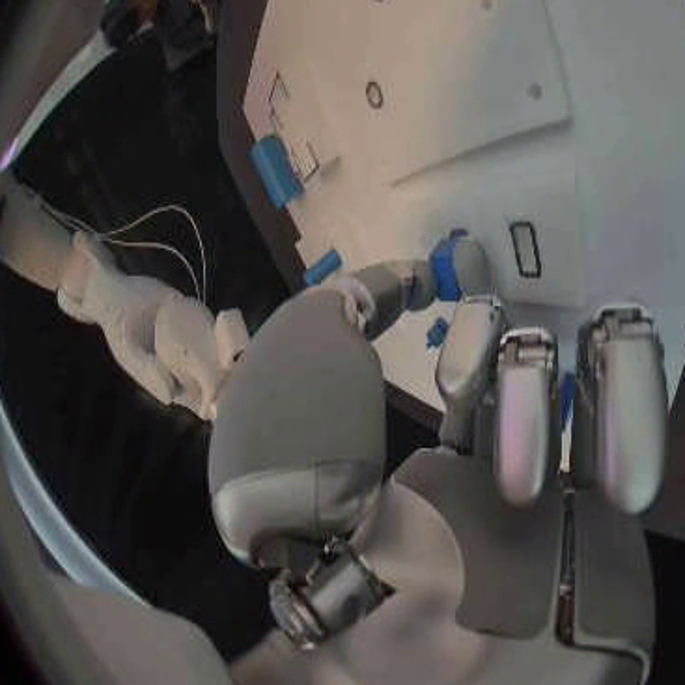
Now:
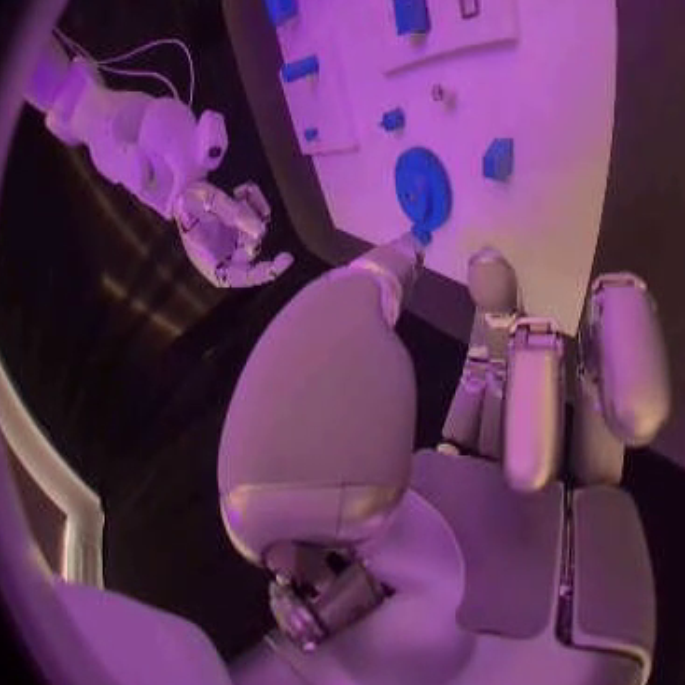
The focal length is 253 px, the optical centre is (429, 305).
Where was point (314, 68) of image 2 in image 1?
[336, 264]
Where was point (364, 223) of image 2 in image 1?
[410, 382]
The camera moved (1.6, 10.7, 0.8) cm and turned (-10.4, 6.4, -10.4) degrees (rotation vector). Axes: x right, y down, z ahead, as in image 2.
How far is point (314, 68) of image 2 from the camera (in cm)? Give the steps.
Match in image 1: (336, 264)
Lens distortion: too large to triangulate
Depth ~ 20.2 cm
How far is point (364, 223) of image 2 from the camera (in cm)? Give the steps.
Match in image 1: (410, 382)
Lens distortion: too large to triangulate
Depth ~ 34.3 cm
